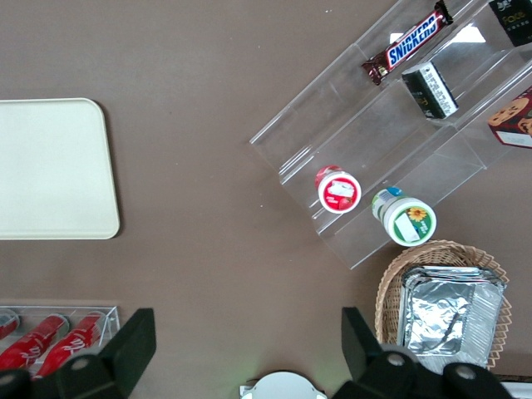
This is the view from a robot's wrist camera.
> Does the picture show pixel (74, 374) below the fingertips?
Yes.
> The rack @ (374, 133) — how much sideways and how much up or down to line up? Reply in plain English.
6.5 in to the right and 4.4 in up to line up with the rack @ (374, 133).
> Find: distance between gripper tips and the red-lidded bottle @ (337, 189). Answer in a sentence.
The gap is 11.3 in.
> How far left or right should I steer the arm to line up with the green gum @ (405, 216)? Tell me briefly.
From here, 6.3 in to the right.
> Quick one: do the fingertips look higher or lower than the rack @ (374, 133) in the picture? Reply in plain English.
The fingertips are lower in the picture.
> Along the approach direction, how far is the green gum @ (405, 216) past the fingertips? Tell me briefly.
About 8.2 in, forward only.
